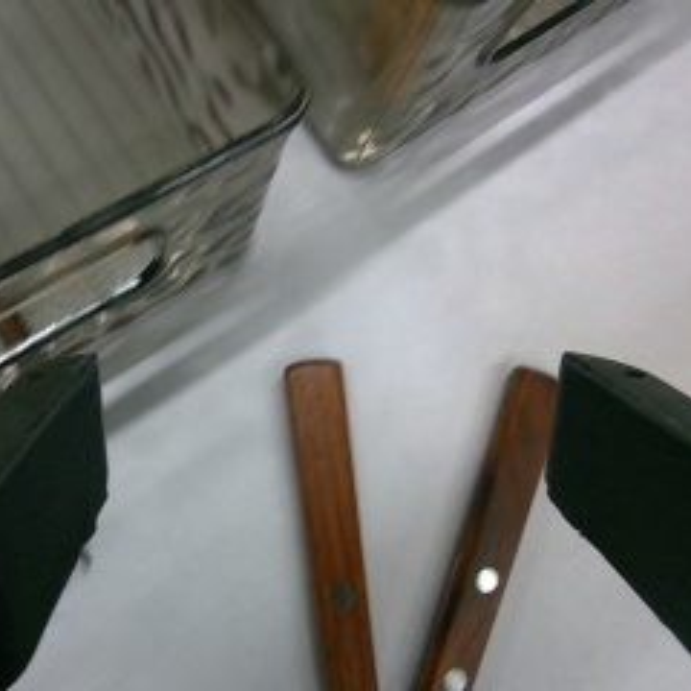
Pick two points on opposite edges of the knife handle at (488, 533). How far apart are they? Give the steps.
True size ≈ 1.5 cm
Edge pixels: (465, 526), (517, 543)
Apparent size = √((517 − 465)² + (543 − 526)²) = 55 px
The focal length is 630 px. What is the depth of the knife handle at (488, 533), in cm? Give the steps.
Distance = focal length × true size / apparent size = 630 × 1.5 / 55 = 17.2 cm
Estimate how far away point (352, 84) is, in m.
0.160
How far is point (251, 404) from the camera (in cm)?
17.6
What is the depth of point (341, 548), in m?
0.164
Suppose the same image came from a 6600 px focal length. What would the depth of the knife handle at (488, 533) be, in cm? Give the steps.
Distance = focal length × true size / apparent size = 6600 × 1.5 / 55 = 180.0 cm
